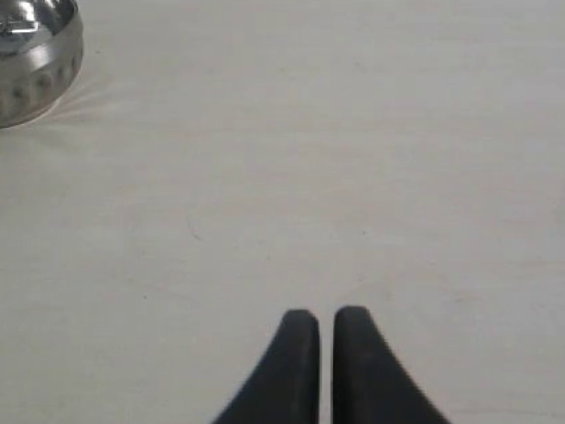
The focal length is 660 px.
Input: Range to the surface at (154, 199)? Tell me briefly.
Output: Looking through the camera, the surface at (154, 199) is about 41.7 cm away.
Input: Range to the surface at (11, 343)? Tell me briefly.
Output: Looking through the camera, the surface at (11, 343) is about 34.2 cm away.
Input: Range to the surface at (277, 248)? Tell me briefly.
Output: Looking through the camera, the surface at (277, 248) is about 37.2 cm away.
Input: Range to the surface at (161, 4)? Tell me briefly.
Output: Looking through the camera, the surface at (161, 4) is about 65.2 cm away.
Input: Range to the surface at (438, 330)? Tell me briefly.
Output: Looking through the camera, the surface at (438, 330) is about 31.7 cm away.
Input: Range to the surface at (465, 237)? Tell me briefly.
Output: Looking through the camera, the surface at (465, 237) is about 36.3 cm away.
